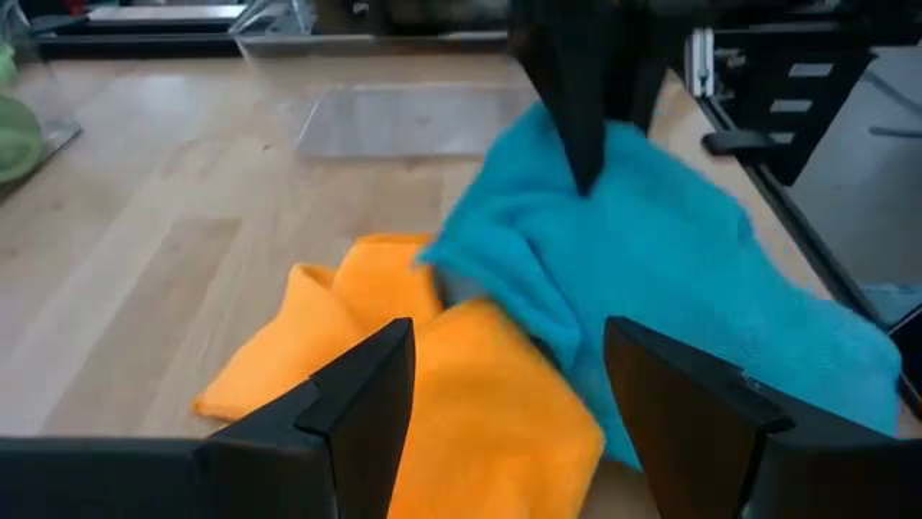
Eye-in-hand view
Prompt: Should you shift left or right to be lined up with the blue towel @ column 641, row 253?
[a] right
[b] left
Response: [a]

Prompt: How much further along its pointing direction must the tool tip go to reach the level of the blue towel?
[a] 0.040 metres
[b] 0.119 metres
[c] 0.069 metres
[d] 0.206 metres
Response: [c]

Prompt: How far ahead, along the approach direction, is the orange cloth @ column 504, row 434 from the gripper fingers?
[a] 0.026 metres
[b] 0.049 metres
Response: [b]

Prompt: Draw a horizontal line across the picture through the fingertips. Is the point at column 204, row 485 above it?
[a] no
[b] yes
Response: [a]

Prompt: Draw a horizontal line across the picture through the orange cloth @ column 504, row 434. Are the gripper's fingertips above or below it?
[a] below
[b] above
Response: [b]

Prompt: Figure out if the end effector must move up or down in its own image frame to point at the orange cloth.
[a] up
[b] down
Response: [b]

